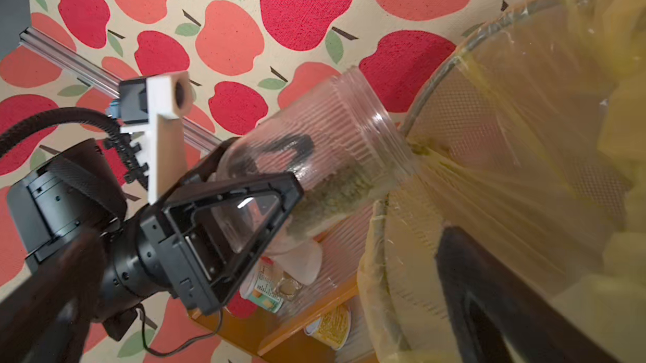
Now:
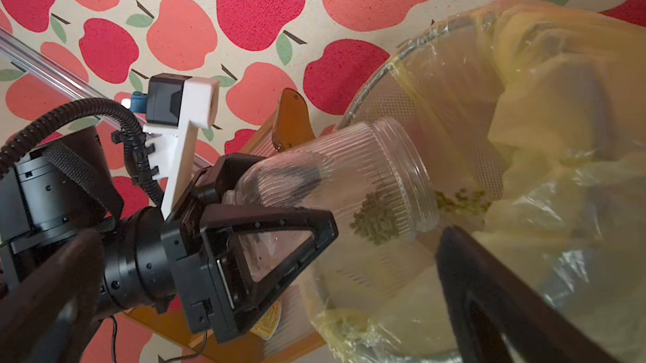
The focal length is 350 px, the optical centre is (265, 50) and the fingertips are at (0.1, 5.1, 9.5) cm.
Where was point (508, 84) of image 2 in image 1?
[623, 77]
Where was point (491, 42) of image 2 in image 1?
[590, 24]
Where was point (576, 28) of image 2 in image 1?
out of view
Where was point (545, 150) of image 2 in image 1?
out of view
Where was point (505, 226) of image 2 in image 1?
[636, 270]
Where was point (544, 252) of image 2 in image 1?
out of view
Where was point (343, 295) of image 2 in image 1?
[420, 333]
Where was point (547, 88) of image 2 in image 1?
out of view
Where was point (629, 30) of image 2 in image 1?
out of view
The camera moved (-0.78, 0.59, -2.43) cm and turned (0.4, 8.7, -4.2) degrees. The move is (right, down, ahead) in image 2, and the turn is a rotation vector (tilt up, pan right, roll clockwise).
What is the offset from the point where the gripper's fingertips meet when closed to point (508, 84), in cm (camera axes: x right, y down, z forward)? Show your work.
Same point in image 1: (623, 77)
Lens distortion: small
Without the rotation = (623, 77) rotated by (-0.4, -8.7, 4.2) degrees = (526, 97)
Disparity in x = 526 - 508 = 18 px
Pixels from centre = 526 - 265 = 261 px
Depth = (focal length * move right - pixels from centre * move ahead) / disparity = (350 * (-0.78) - 261 * (-2.43)) / 18 = (-273 - (-634.23)) / 18 = 361.23 / 18 = 20.1 cm
Right of the camera: about 14.0 cm
Down from the camera: about 1.8 cm
From the fingertips = (right, down, depth) - fingertips = (14.0, 1.8, 20.1) - (0.1, 5.1, 9.5) = (13.9, -3.3, 10.6) cm
Between the fingers? no
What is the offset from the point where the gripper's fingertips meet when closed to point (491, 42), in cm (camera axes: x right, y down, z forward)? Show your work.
Same point in image 1: (590, 24)
Lens distortion: small
Without the rotation = (590, 24) rotated by (-0.4, -8.7, 4.2) degrees = (503, 49)
Disparity in x = 503 - 491 = 12 px
Pixels from centre = 503 - 265 = 238 px
Depth = (focal length * move right - pixels from centre * move ahead) / disparity = (350 * (-0.78) - 238 * (-2.43)) / 12 = (-273 - (-578.34)) / 12 = 305.34 / 12 = 25.4 cm
Right of the camera = (x - centre x) * depth / focal length = (491 - 265) * 25.4 / 350 = 16.4 cm
Down from the camera = (y - centre y) * depth / focal length = (42 - 50) * 25.4 / 350 = -0.6 cm
From the fingertips = (right, down, depth) - fingertips = (16.4, -0.6, 25.4) - (0.1, 5.1, 9.5) = (16.3, -5.7, 15.9) cm
Between the fingers? no
